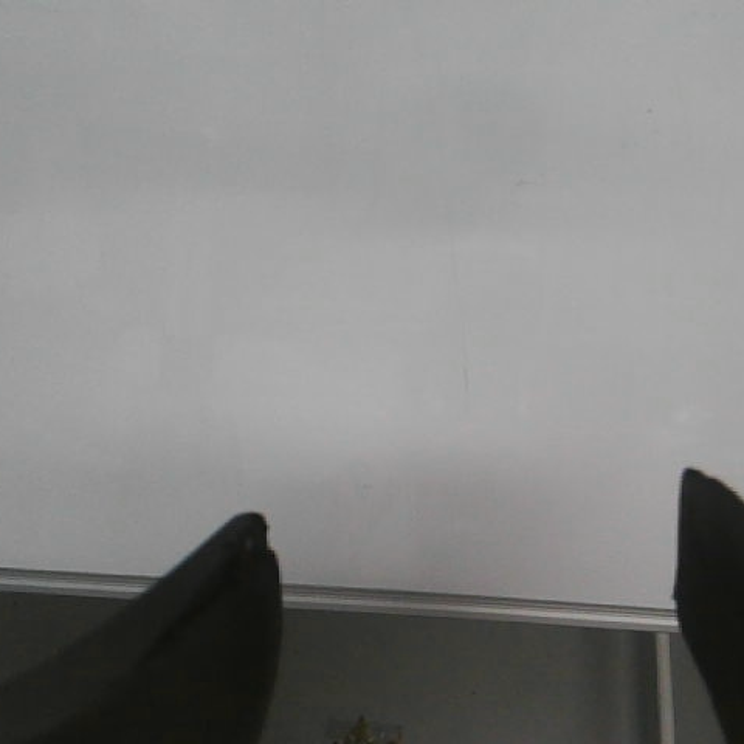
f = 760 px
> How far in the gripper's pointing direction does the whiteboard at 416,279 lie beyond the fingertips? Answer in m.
About 0.21 m.
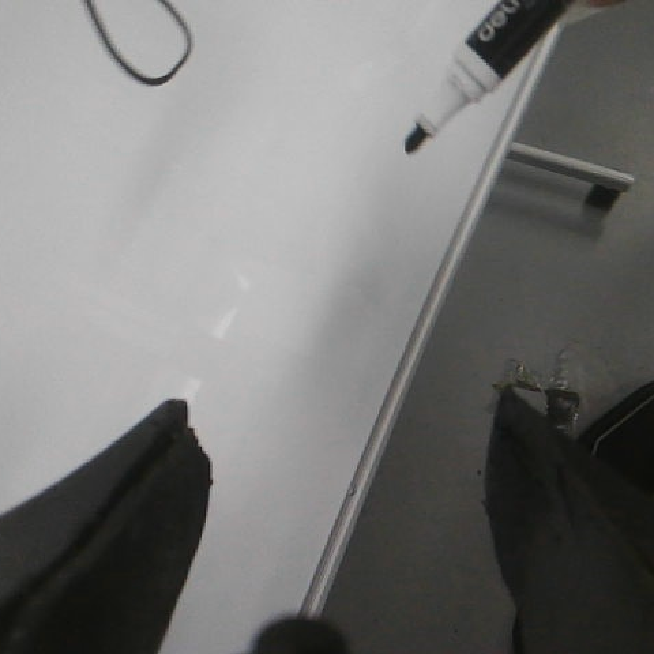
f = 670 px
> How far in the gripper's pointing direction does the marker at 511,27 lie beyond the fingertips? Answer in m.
About 0.09 m.
